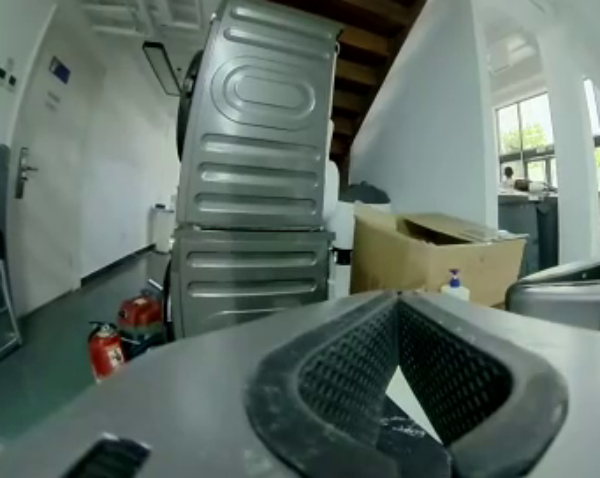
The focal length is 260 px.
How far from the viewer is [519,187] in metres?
1.735

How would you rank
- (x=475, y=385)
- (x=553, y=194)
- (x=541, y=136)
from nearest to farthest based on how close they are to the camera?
(x=475, y=385) < (x=553, y=194) < (x=541, y=136)

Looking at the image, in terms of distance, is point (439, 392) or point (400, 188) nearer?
point (439, 392)

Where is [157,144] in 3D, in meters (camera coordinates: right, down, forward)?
(-2.235, -1.288, 3.919)

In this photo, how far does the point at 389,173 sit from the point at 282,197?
1215 mm

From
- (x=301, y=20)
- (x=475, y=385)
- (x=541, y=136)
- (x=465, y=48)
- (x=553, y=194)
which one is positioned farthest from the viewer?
(x=541, y=136)

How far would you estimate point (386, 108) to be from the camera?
181.1 cm

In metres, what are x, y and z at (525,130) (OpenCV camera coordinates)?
(4.653, -2.100, 3.876)

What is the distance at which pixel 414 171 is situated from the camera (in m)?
1.534

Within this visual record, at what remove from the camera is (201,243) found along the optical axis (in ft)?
2.779

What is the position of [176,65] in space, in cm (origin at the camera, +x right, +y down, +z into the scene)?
(-159.3, -189.1, 275.8)

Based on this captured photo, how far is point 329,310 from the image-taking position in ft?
0.355

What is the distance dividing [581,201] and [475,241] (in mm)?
1109

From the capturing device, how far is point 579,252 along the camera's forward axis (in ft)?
3.578

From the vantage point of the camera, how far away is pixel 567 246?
1.175 meters

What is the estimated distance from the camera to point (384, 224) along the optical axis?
1195 millimetres

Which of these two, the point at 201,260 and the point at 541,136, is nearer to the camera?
the point at 201,260

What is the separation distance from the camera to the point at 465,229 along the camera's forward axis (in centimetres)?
100.2

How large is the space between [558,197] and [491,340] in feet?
6.521

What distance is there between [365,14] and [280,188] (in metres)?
1.378

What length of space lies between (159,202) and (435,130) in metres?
4.605

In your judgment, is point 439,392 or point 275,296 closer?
point 439,392

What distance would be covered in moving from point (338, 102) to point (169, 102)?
3.188m
